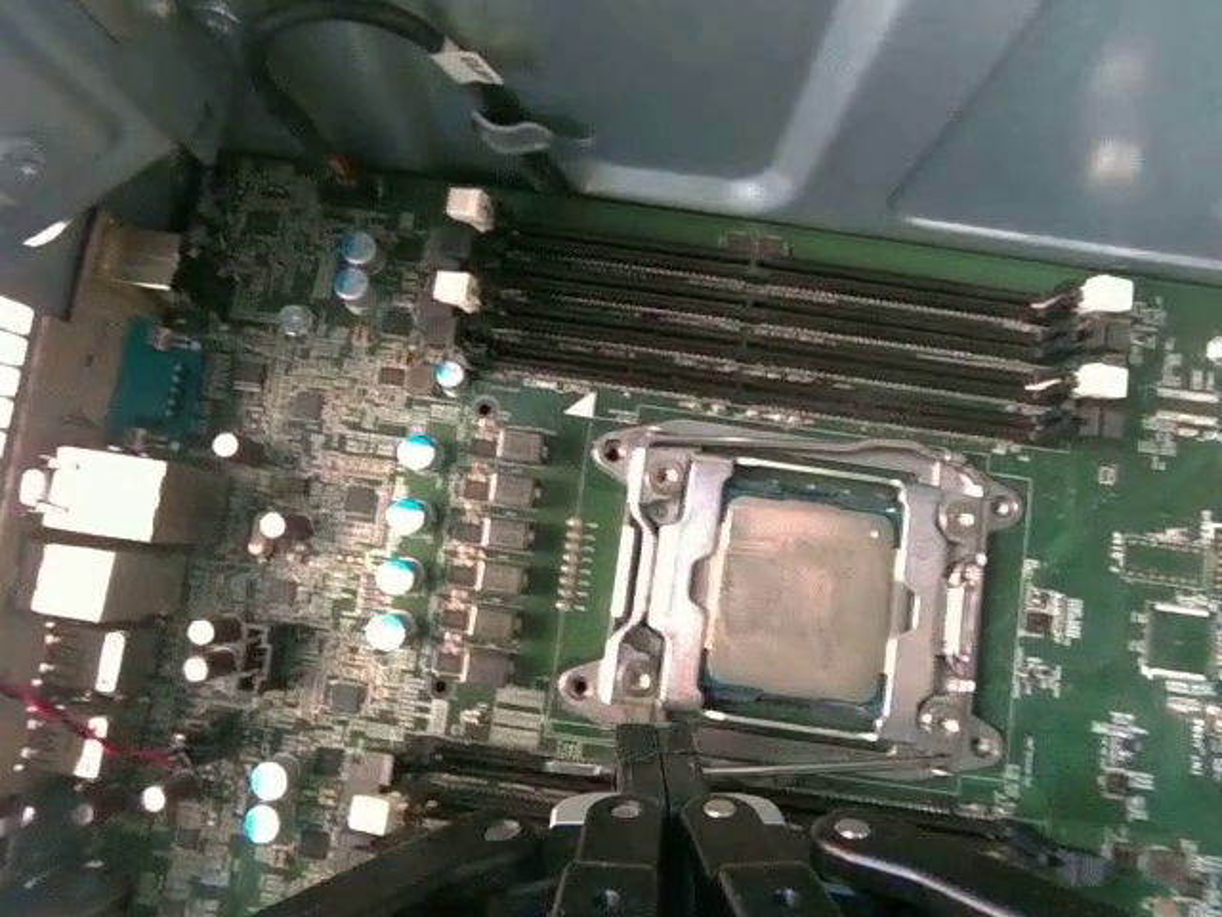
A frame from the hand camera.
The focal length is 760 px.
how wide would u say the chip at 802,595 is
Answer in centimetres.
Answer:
4.1 cm
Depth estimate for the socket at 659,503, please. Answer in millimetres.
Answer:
178 mm
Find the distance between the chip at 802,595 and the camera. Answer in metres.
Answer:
0.170 m
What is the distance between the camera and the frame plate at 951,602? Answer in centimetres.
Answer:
17.3 cm
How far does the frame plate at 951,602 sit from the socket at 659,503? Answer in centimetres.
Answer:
7.1 cm
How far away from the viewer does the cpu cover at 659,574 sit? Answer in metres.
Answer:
0.173 m
